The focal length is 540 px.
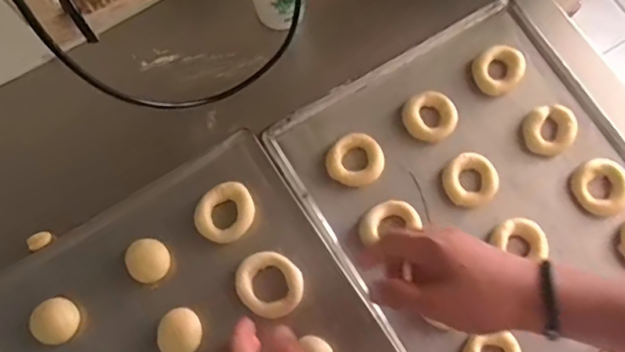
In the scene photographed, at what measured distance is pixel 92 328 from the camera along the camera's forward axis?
52.0 cm

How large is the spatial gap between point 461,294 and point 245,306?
0.21 metres

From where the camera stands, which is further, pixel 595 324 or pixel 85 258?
pixel 85 258

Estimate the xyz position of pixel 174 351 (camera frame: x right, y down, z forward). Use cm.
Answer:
(-12.8, 16.2, 49.9)

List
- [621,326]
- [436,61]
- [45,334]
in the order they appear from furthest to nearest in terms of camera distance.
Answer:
[436,61]
[45,334]
[621,326]

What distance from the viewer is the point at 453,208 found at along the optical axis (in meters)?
0.55

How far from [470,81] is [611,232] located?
0.697ft

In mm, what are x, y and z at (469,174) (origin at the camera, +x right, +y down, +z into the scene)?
(163, -1, 560)

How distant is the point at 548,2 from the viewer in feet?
2.05

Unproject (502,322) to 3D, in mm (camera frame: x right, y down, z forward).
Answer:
(137, 106, 389)

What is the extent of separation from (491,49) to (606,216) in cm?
21.0

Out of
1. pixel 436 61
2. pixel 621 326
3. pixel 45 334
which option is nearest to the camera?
pixel 621 326

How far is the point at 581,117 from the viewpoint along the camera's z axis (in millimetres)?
575

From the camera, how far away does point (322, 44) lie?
2.345 feet

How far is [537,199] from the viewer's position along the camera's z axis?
0.56 meters

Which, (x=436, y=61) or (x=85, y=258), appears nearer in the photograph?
(x=85, y=258)

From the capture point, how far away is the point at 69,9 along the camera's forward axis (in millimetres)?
263

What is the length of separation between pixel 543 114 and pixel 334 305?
296 millimetres

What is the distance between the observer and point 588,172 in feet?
1.83

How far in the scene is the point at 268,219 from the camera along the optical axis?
55.7cm

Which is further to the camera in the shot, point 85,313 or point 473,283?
point 85,313

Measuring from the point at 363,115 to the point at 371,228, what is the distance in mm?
126

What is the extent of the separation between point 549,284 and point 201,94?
387 millimetres
